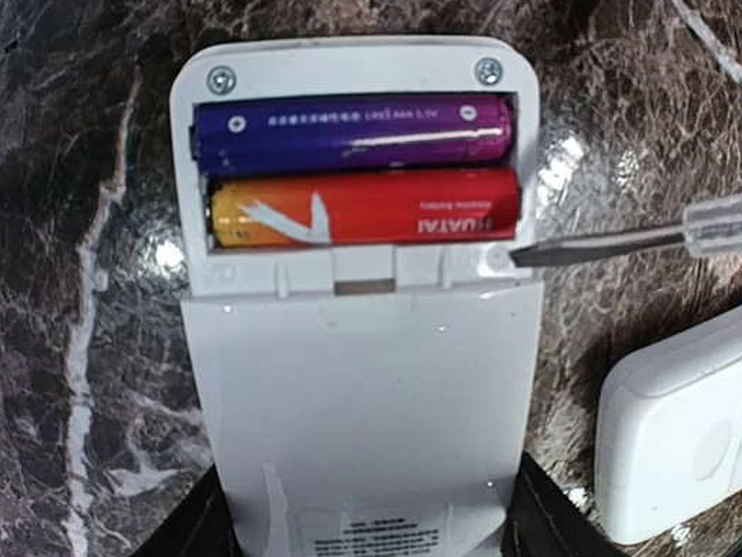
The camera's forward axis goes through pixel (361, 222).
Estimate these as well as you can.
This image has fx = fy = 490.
Q1. Express the location of the batteries relative to the camera as a 3D vector in cm, with the axes being x right, y down, z forward.
A1. (0.0, -0.2, 6.6)

Q2. Where in 3D space is the remote control, relative to the camera? Use the camera axes x right, y down, z forward and give the answer in cm.
A2. (0.0, 2.6, 7.2)

